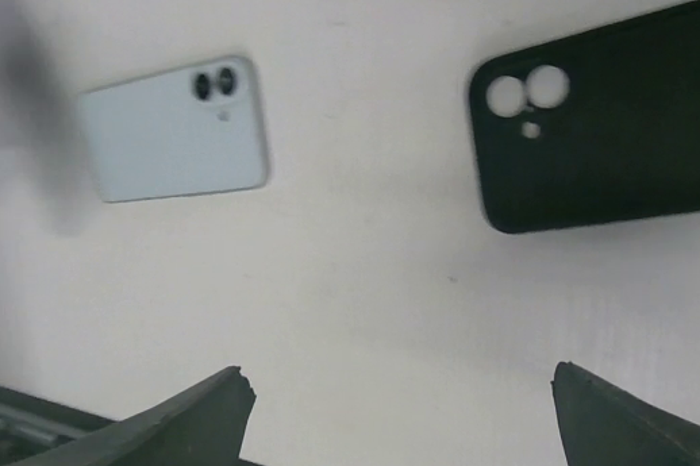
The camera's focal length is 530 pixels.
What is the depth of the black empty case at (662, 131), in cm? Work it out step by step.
Real span ≈ 7.6 cm
Opposite edges: (648, 14), (673, 214)
Span in the image = √((673 − 648)² + (214 − 14)²) = 202 px
Depth = focal length × real span / span in the image = 530 × 7.6 / 202 = 19.9 cm
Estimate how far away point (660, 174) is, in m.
0.208
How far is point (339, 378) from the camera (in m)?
0.314
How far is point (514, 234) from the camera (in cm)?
24.5
